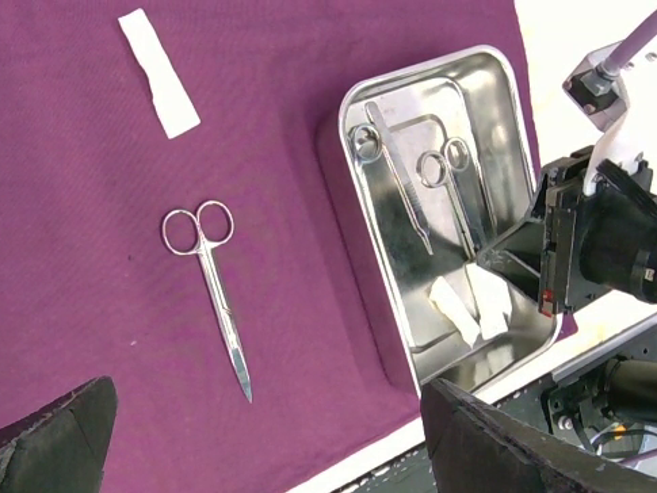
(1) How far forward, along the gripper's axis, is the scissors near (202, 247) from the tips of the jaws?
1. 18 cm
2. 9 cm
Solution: 1
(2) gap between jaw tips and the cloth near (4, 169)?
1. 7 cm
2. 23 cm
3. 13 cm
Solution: 2
